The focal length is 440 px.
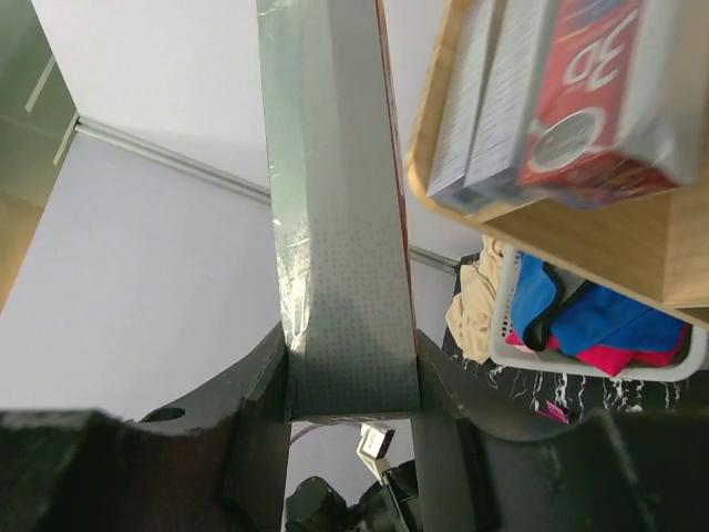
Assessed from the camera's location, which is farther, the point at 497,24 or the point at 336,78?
the point at 497,24

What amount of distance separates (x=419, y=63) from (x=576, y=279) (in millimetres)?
333

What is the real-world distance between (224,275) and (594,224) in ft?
2.630

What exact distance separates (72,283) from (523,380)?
2.987 ft

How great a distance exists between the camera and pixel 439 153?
0.987ft

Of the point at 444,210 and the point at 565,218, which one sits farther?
the point at 565,218

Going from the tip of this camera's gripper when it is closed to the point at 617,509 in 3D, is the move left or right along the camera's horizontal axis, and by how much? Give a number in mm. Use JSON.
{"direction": "right", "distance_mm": 21}

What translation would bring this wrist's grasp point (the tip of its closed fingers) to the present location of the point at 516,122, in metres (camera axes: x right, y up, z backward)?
(0.082, 0.095, -0.071)

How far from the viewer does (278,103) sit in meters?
0.124

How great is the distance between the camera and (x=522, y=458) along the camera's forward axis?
4.6 cm

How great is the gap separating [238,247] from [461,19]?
764 millimetres

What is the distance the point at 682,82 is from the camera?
145mm

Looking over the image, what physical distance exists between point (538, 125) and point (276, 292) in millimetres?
871

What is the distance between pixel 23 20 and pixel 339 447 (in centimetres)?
151.1

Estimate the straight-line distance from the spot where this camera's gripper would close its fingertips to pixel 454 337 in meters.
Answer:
0.931

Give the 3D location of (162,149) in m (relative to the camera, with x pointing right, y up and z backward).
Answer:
(-0.429, 0.265, -0.940)

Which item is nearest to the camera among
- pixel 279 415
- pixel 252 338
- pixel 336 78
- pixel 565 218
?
pixel 279 415

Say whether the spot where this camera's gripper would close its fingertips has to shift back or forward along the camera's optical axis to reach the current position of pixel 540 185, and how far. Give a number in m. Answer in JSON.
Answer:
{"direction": "forward", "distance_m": 0.047}

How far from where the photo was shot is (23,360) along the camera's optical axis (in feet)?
2.750

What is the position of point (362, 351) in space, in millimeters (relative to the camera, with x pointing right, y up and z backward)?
(1, -21, -110)

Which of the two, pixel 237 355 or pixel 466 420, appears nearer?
pixel 466 420

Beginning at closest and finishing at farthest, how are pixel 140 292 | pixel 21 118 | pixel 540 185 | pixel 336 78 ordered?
pixel 336 78 → pixel 540 185 → pixel 140 292 → pixel 21 118

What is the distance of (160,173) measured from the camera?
0.951m

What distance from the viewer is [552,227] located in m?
0.346

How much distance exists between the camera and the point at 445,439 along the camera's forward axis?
74mm

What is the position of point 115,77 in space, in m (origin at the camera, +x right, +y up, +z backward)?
(-0.407, 0.324, -0.719)

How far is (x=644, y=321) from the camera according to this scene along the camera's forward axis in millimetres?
488
